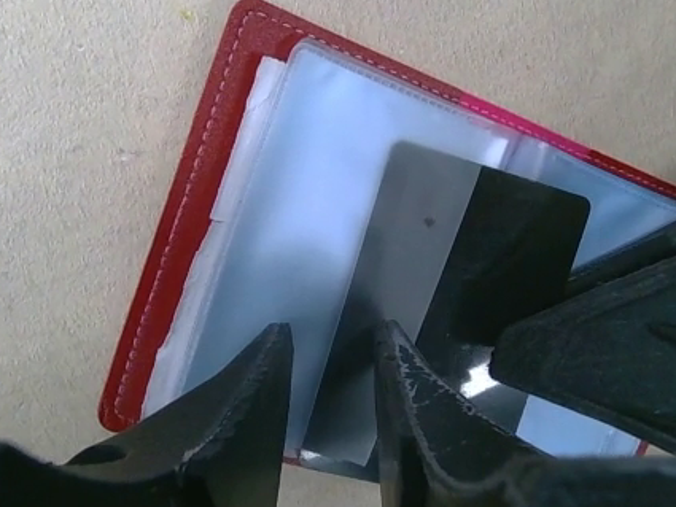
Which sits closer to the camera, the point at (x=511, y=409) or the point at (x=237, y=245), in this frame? The point at (x=237, y=245)
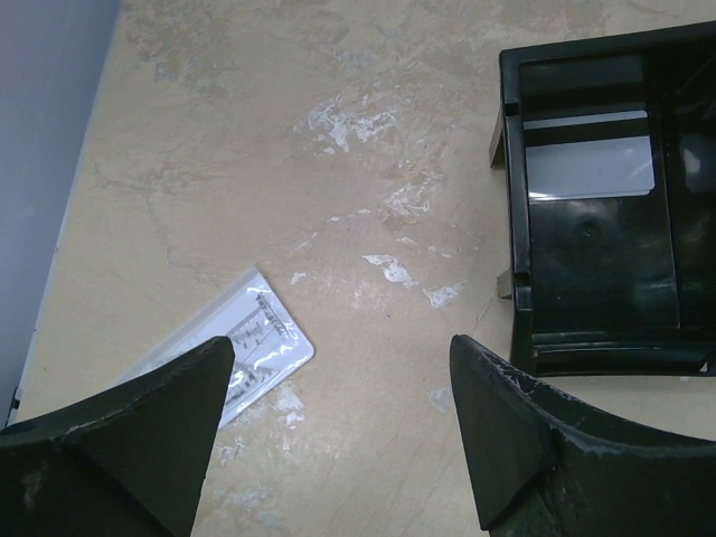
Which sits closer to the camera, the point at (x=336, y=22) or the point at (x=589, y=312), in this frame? The point at (x=589, y=312)
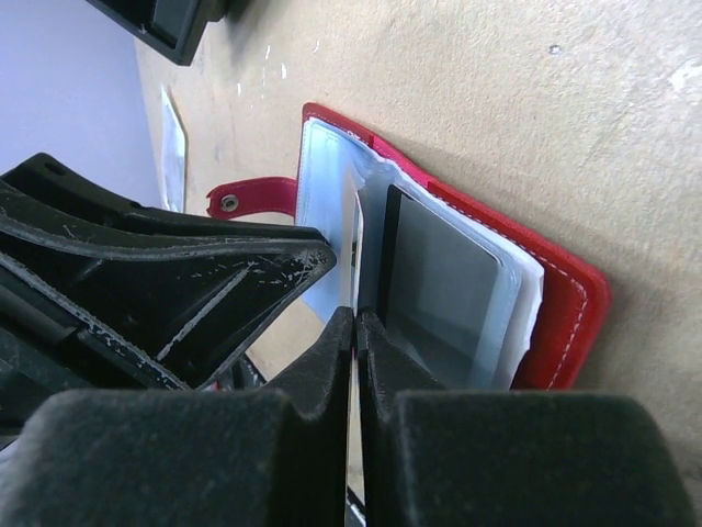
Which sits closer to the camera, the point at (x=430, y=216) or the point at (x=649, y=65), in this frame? The point at (x=649, y=65)
